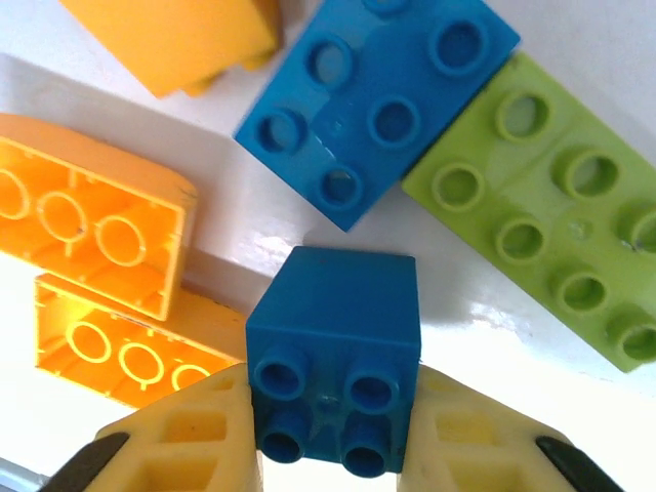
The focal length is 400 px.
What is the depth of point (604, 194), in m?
0.073
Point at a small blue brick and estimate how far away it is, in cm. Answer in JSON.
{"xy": [376, 77], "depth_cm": 7.5}
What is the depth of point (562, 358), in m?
0.107
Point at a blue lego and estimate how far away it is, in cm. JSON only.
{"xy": [333, 338], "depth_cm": 7.4}
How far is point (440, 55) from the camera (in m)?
0.071
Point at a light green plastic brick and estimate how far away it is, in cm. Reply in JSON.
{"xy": [531, 179], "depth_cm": 7.6}
